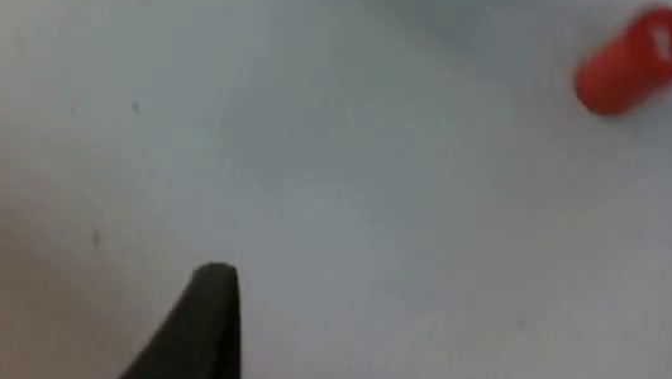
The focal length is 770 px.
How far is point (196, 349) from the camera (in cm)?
8.9
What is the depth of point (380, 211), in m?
0.353
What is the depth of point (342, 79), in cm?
36.9
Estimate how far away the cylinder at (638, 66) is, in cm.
30.8
